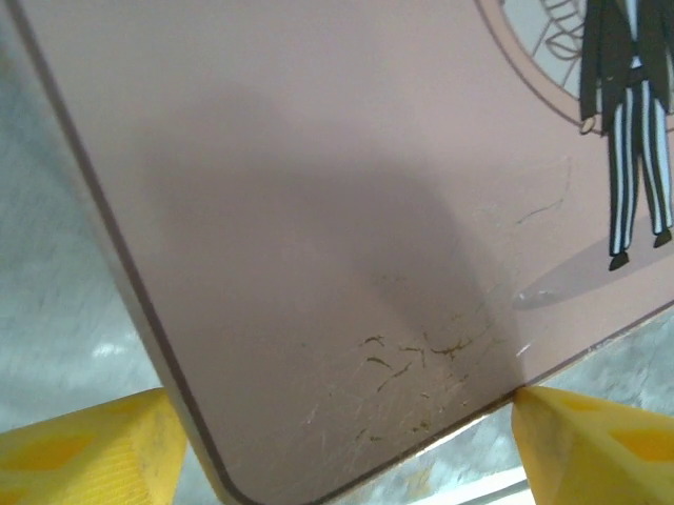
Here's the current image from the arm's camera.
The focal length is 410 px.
The point at <335, 344> vs the point at <12, 359>: is the first one nearer the camera? Yes.
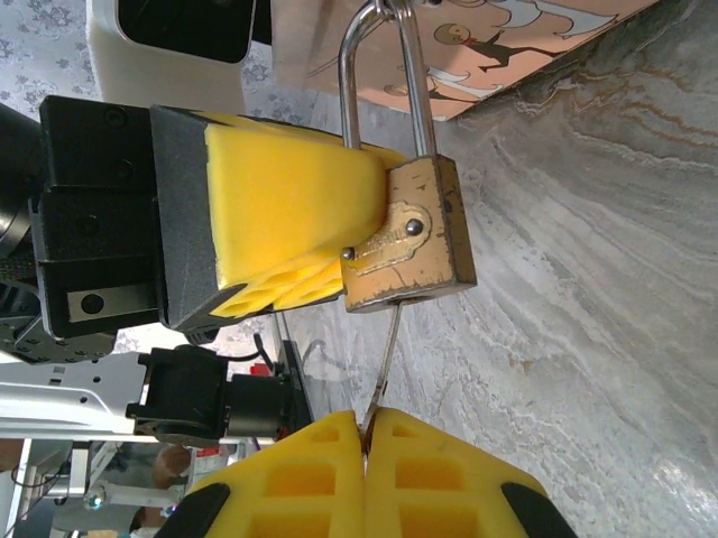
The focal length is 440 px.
The point at <559, 462> vs the point at <311, 322>: is the first one nearer the camera? Yes.
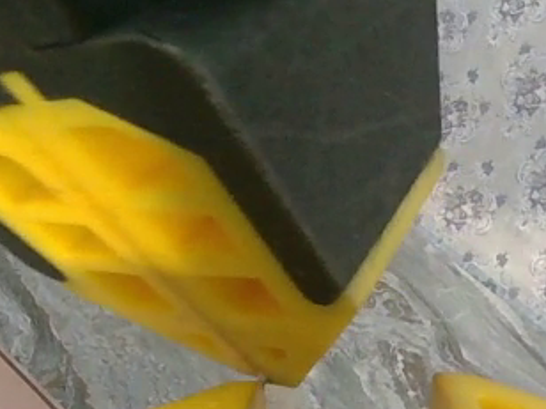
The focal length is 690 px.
The point at <34, 365> vs the point at <280, 100>: is the first one nearer the camera? No.
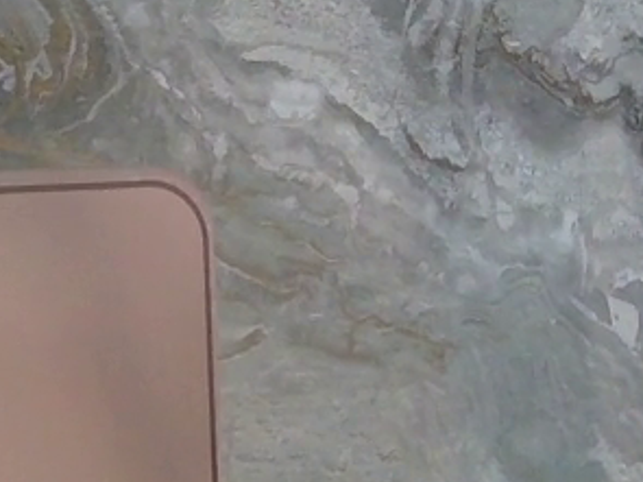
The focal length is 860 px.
The point at <450, 97> vs the point at <1, 288>: is the first one nearer the camera? No.
